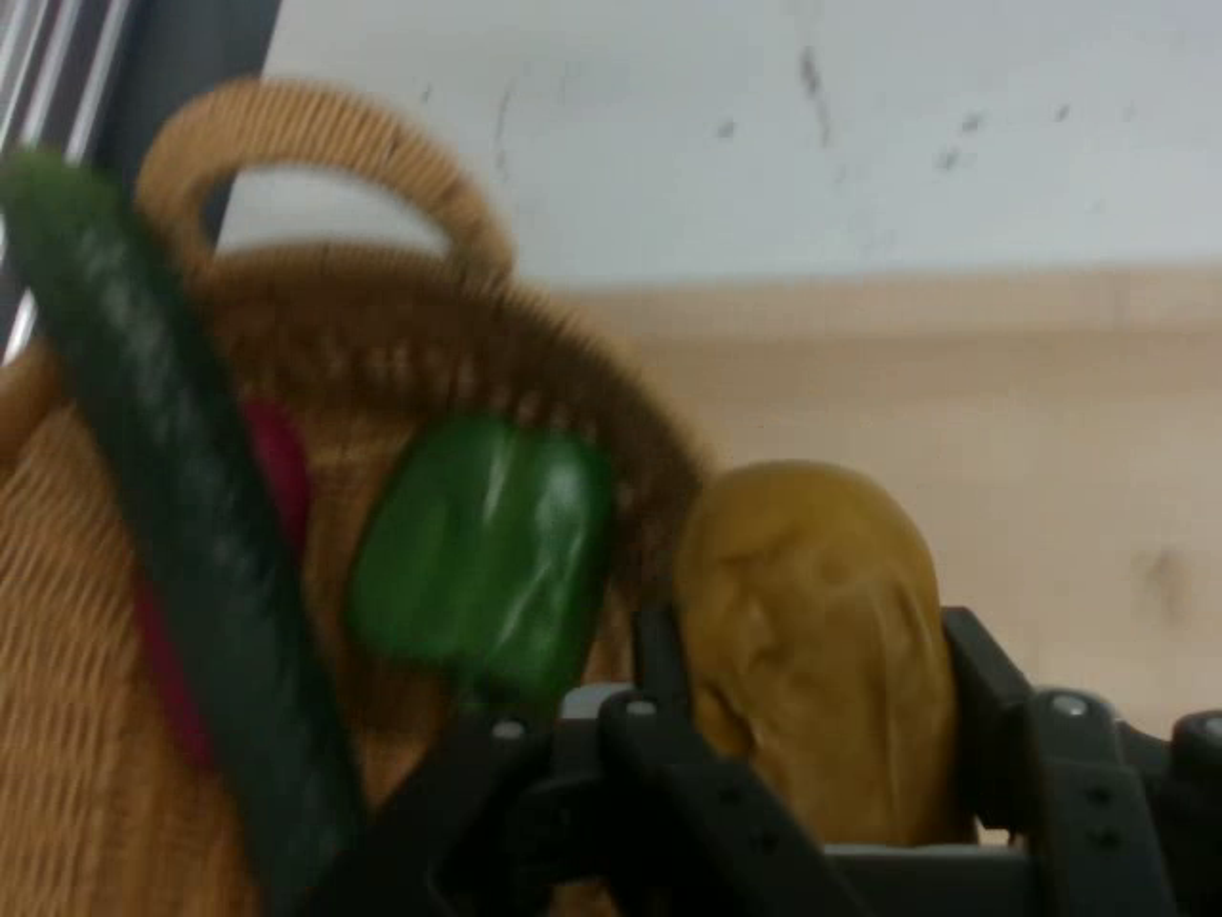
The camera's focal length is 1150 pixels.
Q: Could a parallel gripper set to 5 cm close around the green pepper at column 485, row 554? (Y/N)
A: N
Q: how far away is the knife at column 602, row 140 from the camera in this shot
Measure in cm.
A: knife not visible
